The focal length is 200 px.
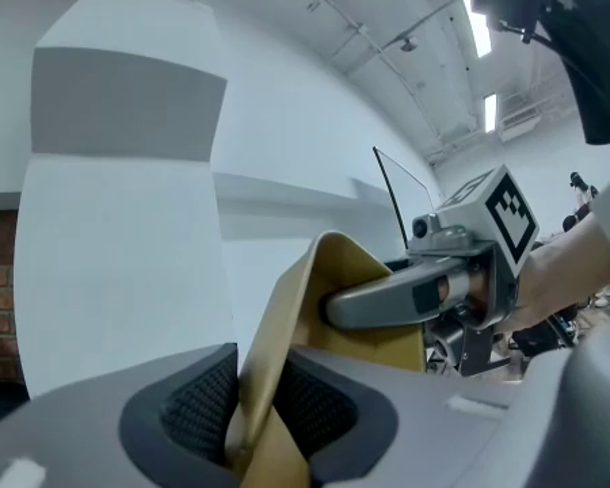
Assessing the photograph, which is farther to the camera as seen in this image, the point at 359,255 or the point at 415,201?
the point at 415,201

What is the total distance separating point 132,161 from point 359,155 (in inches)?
48.15

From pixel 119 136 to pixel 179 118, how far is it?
132mm

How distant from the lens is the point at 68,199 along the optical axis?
21.0cm

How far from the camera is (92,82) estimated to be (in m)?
0.184

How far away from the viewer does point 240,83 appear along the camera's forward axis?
0.672 m

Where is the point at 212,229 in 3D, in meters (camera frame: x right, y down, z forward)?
(-0.201, -0.032, 0.414)

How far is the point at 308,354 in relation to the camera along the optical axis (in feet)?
0.313

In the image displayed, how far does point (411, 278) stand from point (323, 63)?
2.145m

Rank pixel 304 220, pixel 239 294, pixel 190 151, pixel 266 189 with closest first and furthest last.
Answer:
pixel 190 151
pixel 239 294
pixel 266 189
pixel 304 220

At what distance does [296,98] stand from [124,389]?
1196 mm

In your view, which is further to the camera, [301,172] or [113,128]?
[301,172]

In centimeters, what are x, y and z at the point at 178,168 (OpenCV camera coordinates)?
(-27.8, -17.4, 38.6)

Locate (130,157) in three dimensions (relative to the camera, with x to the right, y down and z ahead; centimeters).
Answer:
(-35.3, -18.7, 31.0)

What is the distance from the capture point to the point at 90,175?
0.803ft

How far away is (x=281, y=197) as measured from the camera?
0.745 m

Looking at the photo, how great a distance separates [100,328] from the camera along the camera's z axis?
215 mm

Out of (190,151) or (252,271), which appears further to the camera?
(252,271)

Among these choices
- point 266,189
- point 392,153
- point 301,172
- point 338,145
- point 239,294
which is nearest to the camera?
point 239,294

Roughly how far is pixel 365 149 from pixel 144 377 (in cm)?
154.7

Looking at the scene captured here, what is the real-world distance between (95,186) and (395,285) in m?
0.479

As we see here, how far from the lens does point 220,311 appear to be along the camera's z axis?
0.381 m

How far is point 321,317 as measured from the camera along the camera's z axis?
0.152 m
